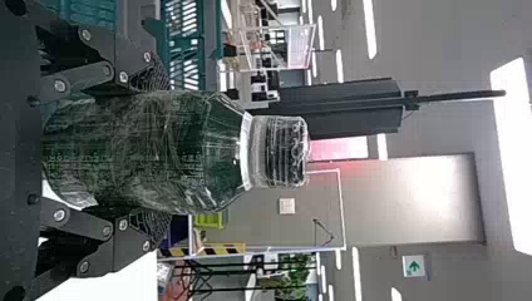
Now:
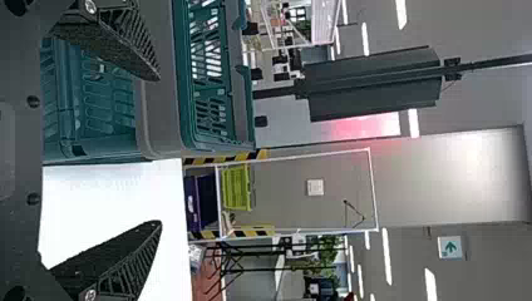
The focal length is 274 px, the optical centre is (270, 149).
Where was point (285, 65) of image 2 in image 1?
[263, 85]
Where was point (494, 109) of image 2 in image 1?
[451, 137]
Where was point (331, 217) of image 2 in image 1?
[302, 236]
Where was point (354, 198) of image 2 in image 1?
[324, 217]
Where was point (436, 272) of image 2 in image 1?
[402, 291]
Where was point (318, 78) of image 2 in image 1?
[292, 101]
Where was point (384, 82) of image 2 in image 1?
[352, 108]
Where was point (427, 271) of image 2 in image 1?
[394, 291]
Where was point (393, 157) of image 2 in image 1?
[361, 178]
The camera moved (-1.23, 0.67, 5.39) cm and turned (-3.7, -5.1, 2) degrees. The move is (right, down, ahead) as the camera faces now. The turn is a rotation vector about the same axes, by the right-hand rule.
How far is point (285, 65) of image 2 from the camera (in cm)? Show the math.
Match in image 1: (263, 85)
Lens distortion: small
Corrected for the turn = (263, 85) rotated by (3.7, 5.1, -2) degrees = (285, 66)
Shift in y = 66 - 65 = 1 px, too small to triangulate
Depth ≈ 882.5 cm
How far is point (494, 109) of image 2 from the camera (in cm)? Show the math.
Match in image 1: (451, 137)
Lens distortion: small
Corrected for the turn = (451, 137) rotated by (3.7, 5.1, -2) degrees = (489, 111)
Shift in x = 489 - 494 = -5 px, too small to triangulate
Depth ≈ 224.8 cm
